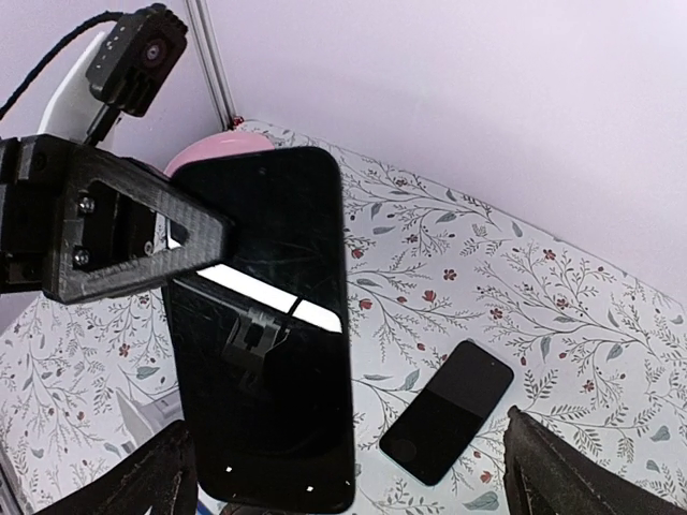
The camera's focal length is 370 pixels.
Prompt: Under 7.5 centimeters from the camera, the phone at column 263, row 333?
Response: no

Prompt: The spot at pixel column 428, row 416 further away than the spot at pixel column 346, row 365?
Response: yes

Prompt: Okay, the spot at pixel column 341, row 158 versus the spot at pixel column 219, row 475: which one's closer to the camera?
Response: spot at pixel column 219, row 475

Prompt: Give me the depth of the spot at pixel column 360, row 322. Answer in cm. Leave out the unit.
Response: 39.8

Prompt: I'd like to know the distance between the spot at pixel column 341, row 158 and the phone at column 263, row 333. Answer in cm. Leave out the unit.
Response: 49.6

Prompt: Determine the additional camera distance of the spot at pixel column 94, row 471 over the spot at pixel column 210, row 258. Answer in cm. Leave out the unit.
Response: 17.2

